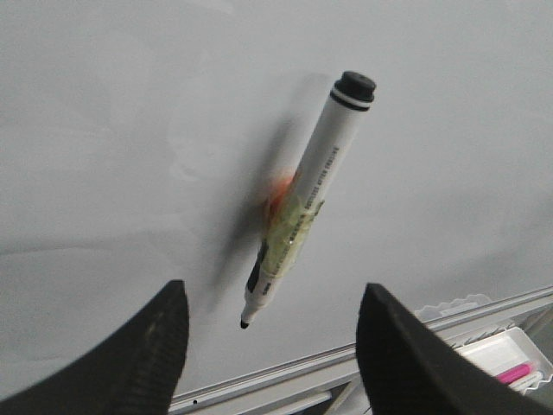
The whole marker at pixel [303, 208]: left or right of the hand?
Should be right.
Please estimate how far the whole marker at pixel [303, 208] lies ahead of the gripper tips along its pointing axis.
Approximately 5.9 centimetres.
